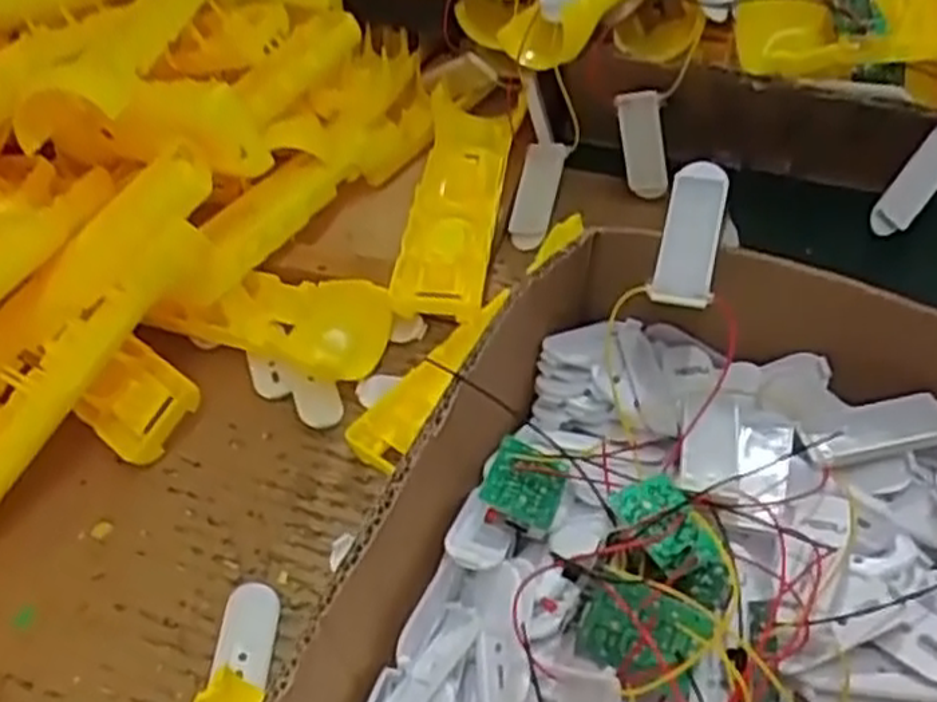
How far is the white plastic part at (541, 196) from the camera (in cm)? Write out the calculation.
Edges: (550, 143), (522, 251)
Real span: about 5.9 cm
Apparent span = sqrt((550 - 522)^2 + (251 - 143)^2) = 112 px
Focal length: about 930 px
Distance = focal length * real span / apparent span = 930 * 5.9 / 112 = 49.0 cm
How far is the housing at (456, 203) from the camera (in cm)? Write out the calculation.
Edges: (447, 91), (397, 311)
Real span: about 11.5 cm
Apparent span = sqrt((447 - 397)^2 + (311 - 91)^2) = 226 px
Distance = focal length * real span / apparent span = 930 * 11.5 / 226 = 47.3 cm
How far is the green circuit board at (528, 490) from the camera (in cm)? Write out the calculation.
Edges: (484, 470), (559, 508)
Real span: about 2.9 cm
Apparent span = sqrt((559 - 484)^2 + (508 - 470)^2) = 84 px
Distance = focal length * real span / apparent span = 930 * 2.9 / 84 = 32.1 cm
